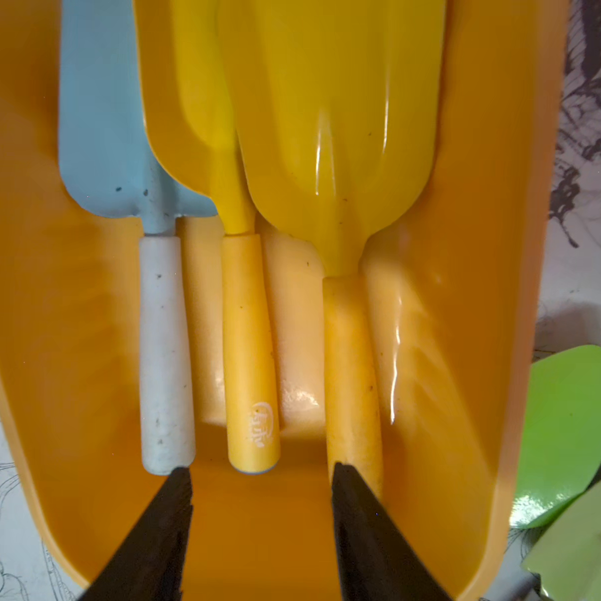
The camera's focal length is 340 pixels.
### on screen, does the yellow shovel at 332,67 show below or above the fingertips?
above

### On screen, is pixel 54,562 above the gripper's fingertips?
no

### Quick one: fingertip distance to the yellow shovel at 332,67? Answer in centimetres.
11.8

